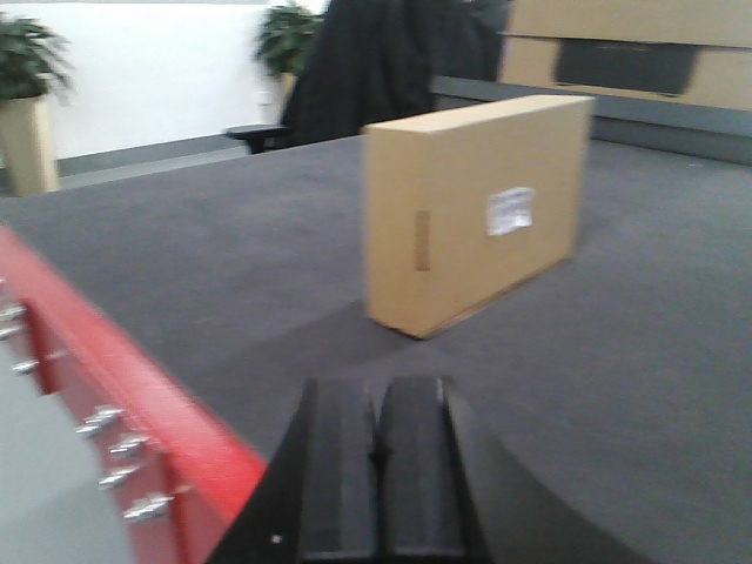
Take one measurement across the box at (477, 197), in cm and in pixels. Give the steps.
Physical span ~ 16.6 cm
Endpoints: (476, 309), (479, 105)
Span in pixels = sqrt((479 - 476)**2 + (309 - 105)**2) = 204 px
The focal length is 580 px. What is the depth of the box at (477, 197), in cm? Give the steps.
Distance from the camera = focal length * physical span / span in pixels = 580 * 16.6 / 204 = 47.2 cm
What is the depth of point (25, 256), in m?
0.617
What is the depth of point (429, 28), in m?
1.460
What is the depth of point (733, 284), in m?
0.545
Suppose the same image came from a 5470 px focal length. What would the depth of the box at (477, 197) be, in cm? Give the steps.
Distance from the camera = focal length * physical span / span in pixels = 5470 * 16.6 / 204 = 445.1 cm
